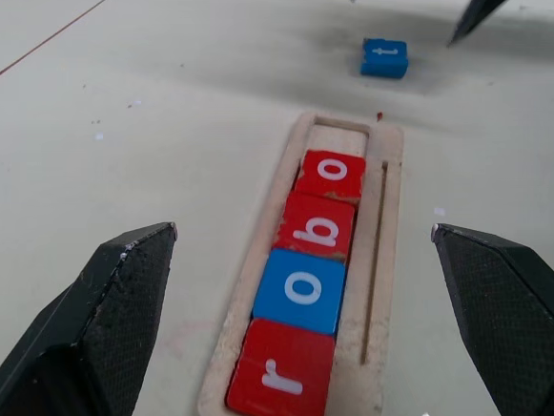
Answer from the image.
Compare the depth of the spot at <26, 302> and the spot at <223, 145>. Which is farther?
=> the spot at <223, 145>
Estimate the distance from the camera to the spot at <235, 408>.
=> 11.6 cm
Is the spot at <232, 113> in front of the spot at <358, 259>, as seen from the camera? (Y/N)
=> N
What's the camera's distance to the spot at <140, 359>?
=> 7.6 cm
Tell me the distance from the viewpoint to the spot at <272, 153>.
=> 20.3 cm
